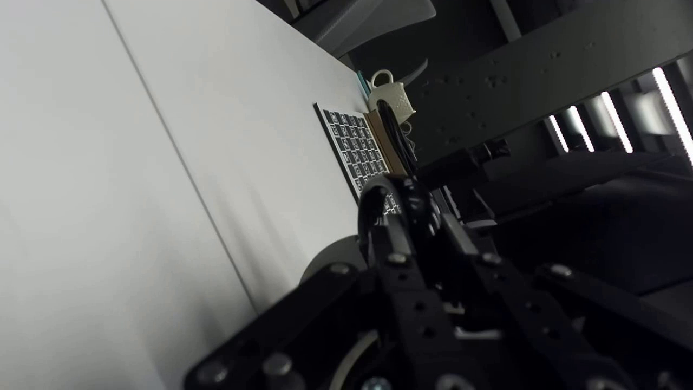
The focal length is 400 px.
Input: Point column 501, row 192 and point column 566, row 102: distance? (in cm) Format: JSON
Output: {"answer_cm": 273.6}
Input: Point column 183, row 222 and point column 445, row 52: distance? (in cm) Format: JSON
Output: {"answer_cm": 530.4}
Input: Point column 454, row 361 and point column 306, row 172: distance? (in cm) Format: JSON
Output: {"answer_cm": 31.5}
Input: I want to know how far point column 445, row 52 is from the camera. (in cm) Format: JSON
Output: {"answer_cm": 499.8}
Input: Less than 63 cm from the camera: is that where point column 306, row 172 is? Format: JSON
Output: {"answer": true}
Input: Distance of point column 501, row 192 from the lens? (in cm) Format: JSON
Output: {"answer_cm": 118.2}
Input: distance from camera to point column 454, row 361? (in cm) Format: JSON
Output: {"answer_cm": 7.7}
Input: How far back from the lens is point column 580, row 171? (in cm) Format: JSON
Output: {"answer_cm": 103.9}
